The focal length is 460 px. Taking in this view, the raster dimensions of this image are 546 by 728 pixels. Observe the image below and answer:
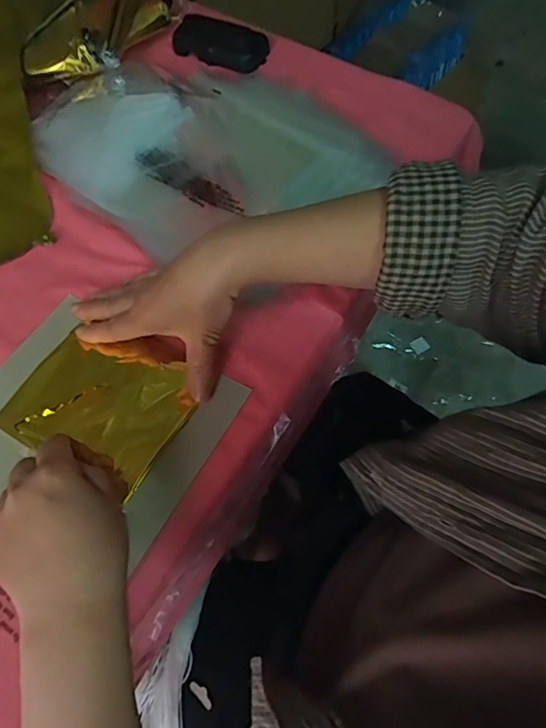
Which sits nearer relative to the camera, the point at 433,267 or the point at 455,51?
the point at 433,267

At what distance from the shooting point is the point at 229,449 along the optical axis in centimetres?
34.0

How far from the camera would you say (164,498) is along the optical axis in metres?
0.325

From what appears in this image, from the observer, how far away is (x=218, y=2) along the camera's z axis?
1.032m

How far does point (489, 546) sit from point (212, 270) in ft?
0.735

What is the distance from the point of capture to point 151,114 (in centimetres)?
47.5

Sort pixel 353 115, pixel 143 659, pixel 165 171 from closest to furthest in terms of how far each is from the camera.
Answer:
pixel 143 659
pixel 165 171
pixel 353 115

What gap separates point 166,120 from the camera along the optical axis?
0.477 m

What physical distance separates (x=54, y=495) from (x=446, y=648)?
0.713ft

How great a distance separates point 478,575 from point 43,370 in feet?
1.115

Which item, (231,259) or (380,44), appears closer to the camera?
(231,259)

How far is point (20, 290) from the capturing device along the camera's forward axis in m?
0.417

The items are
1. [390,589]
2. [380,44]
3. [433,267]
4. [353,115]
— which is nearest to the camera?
[390,589]

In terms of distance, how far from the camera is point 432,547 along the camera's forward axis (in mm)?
246

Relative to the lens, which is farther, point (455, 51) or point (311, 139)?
point (455, 51)

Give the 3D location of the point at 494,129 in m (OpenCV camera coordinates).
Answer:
(0.641, -0.682, 1.325)

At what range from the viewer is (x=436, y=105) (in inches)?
18.72

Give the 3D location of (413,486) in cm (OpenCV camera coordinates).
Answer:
(8.4, 7.3, 27.8)

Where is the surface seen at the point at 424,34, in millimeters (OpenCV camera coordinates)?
(349, -762, 1051)

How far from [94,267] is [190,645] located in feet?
1.212

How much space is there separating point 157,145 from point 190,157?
0.039 meters

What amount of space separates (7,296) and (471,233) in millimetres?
383

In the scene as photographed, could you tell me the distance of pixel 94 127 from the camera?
0.454 metres
